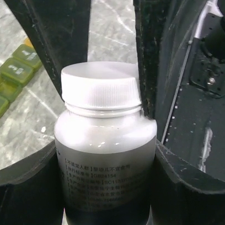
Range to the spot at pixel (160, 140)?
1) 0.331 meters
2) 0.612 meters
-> 1)
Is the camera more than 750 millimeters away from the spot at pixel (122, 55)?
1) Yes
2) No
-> 2)
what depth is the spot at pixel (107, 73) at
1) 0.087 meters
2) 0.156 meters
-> 1)
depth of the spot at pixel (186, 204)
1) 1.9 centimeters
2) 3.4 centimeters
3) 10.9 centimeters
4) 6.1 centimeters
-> 4)
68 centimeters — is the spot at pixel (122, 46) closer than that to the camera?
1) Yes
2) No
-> 1)
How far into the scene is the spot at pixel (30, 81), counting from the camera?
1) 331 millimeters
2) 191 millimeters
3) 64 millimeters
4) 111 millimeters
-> 1)
